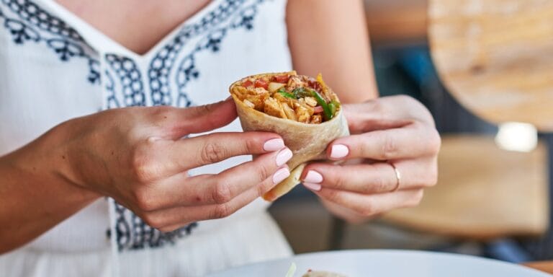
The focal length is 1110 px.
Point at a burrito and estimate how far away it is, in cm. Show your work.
Pixel: (291, 116)
Edges: (252, 76), (325, 155)
Apparent size = sqrt((325 - 252)^2 + (155 - 76)^2) = 108 px
True size ≈ 6.7 cm
Depth = focal length * true size / apparent size = 1110 * 6.7 / 108 = 68.9 cm
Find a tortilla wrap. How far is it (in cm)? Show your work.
Pixel: (292, 136)
Edges: (229, 89), (324, 158)
Apparent size = sqrt((324 - 229)^2 + (158 - 89)^2) = 117 px
True size ≈ 7.3 cm
Depth = focal length * true size / apparent size = 1110 * 7.3 / 117 = 69.3 cm
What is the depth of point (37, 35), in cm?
79.2
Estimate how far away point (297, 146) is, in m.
0.69
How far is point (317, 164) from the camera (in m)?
0.70
